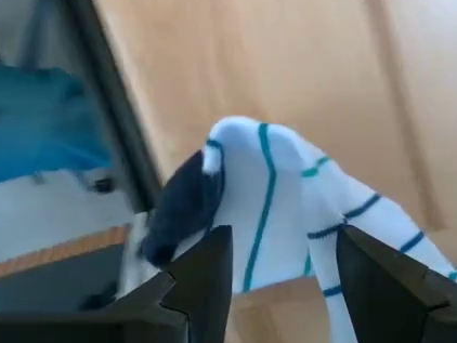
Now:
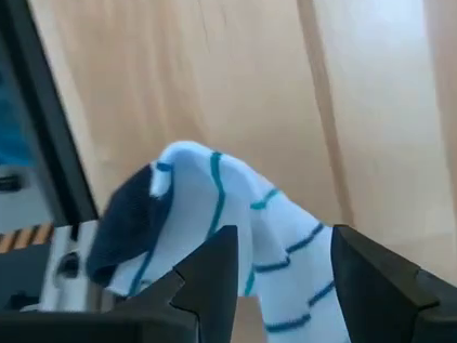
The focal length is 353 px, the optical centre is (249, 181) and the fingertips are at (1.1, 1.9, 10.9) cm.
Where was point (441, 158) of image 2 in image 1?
out of view
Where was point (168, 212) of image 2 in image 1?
[223, 187]
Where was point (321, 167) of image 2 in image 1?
[392, 143]
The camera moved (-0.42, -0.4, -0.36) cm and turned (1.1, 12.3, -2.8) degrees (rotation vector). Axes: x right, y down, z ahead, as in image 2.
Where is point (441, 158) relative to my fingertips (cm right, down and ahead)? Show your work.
Same point in image 1: out of view, so can't triangulate
Estimated depth ≈ 13.3 cm
Right of the camera = (x − centre x) × depth ÷ focal length = (441 − 249) × 13.3 ÷ 353 = 7.2 cm
Down from the camera = (y − centre y) × depth ÷ focal length = (158 − 181) × 13.3 ÷ 353 = -0.9 cm
Offset = (right, down, depth) − fingertips = (7.2, -0.9, 13.3) − (1.1, 1.9, 10.9) = (6.1, -2.8, 2.4) cm
If I closed now, would that point be between the fingertips? no
